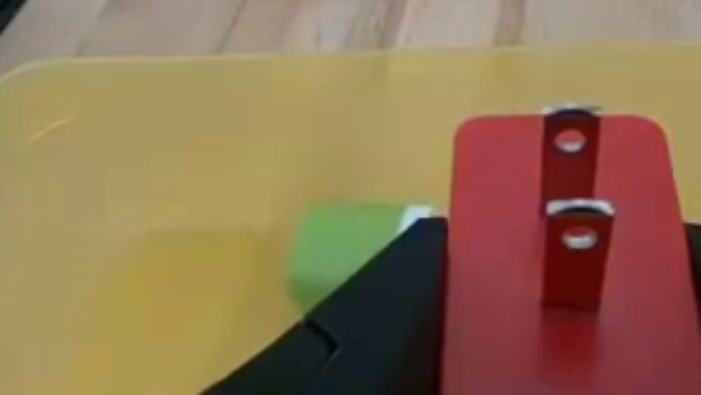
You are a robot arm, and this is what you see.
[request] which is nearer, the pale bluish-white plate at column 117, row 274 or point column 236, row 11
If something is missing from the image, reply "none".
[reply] none
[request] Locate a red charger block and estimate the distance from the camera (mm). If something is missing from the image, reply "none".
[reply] column 568, row 284, 84 mm
